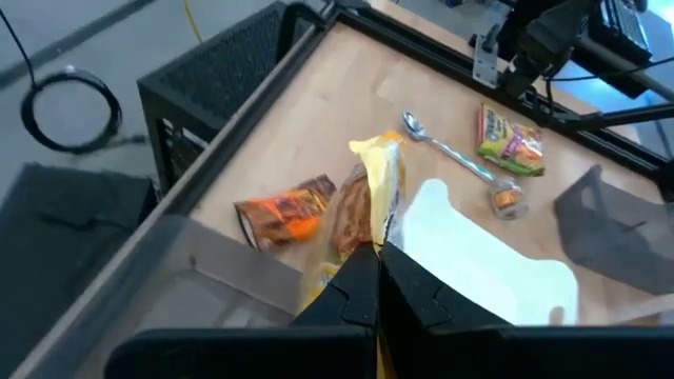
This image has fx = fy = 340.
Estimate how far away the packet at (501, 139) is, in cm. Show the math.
True size ≈ 11.0 cm
Opposite edges: (478, 128), (543, 159)
Size in pixels = sqrt((543 - 478)^2 + (159 - 128)^2) = 72 px
Distance = focal length * true size / size in pixels = 340 * 11.0 / 72 = 51.9 cm
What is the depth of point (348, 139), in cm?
48.6
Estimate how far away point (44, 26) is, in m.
1.52
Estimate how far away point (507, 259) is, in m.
0.40
